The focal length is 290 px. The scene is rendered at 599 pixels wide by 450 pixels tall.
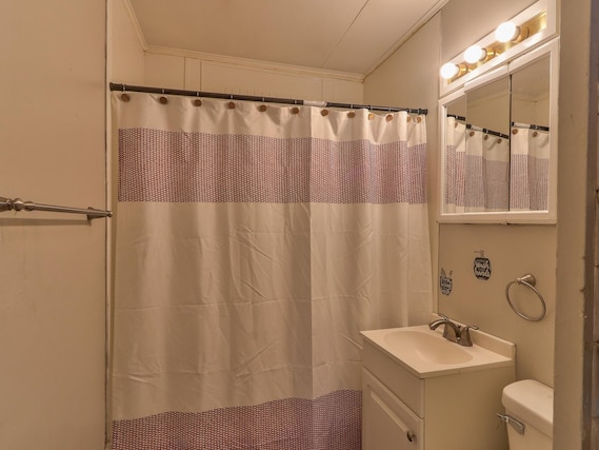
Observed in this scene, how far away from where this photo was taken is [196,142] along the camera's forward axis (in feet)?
5.03

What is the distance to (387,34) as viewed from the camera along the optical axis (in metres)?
1.86

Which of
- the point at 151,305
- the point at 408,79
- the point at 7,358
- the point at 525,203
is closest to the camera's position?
the point at 7,358

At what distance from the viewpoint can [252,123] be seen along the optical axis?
1.59 meters

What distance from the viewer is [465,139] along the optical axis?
1466 mm

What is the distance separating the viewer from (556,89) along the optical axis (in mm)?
1022

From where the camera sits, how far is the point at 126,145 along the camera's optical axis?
4.72 feet

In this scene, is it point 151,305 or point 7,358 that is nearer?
point 7,358

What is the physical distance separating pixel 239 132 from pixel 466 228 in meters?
1.28

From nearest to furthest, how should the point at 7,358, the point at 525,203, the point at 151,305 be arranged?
the point at 7,358, the point at 525,203, the point at 151,305

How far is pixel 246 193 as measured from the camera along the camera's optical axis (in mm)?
1576

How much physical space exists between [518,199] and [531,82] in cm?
47

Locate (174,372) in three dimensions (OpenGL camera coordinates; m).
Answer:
(-0.63, -0.75, -1.52)

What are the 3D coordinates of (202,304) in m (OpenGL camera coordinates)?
(-0.49, -0.41, -1.54)

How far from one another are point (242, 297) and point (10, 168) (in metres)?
1.08

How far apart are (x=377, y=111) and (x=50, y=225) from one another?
162cm

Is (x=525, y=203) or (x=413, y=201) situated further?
(x=413, y=201)

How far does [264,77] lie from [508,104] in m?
1.69

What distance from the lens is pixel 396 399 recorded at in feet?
4.04

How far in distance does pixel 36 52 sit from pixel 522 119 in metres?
1.66

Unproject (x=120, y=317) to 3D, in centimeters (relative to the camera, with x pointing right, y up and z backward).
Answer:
(-85, -44, -145)

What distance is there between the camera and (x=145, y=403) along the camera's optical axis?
1479 millimetres

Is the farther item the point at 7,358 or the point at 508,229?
the point at 508,229
